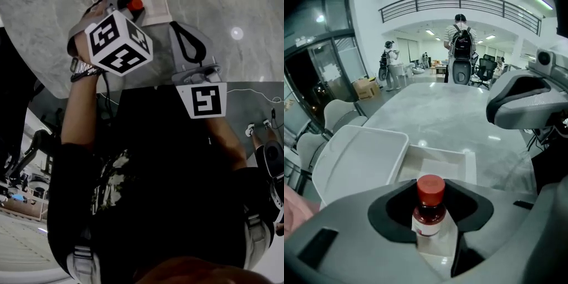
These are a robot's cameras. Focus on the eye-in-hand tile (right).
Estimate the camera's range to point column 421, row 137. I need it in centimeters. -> roughly 27.2 centimeters
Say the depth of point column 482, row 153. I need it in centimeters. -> roughly 20.9 centimeters
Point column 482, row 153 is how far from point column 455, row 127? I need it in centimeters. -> roughly 12.4 centimeters
